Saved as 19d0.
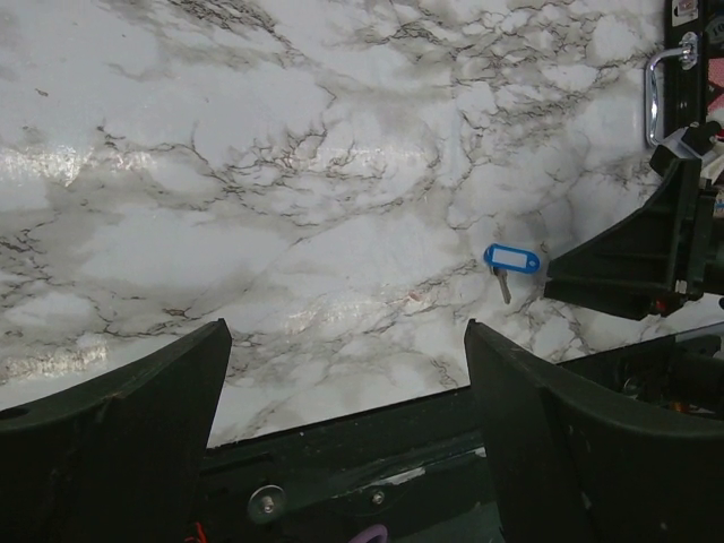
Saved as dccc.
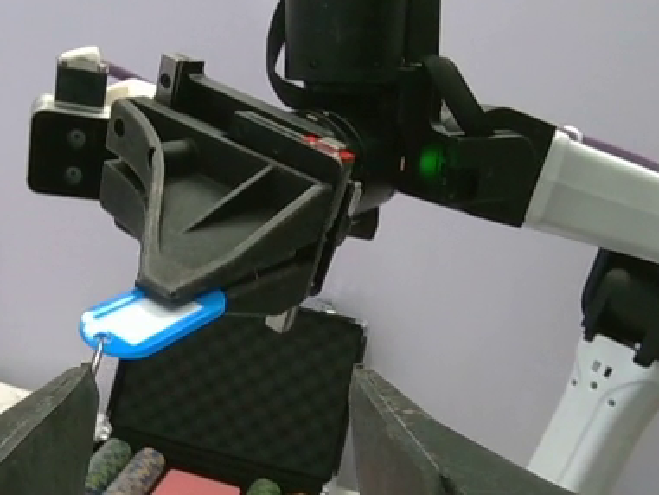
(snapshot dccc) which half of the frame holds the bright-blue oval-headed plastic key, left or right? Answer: Left.
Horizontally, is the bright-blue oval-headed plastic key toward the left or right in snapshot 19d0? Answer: Right.
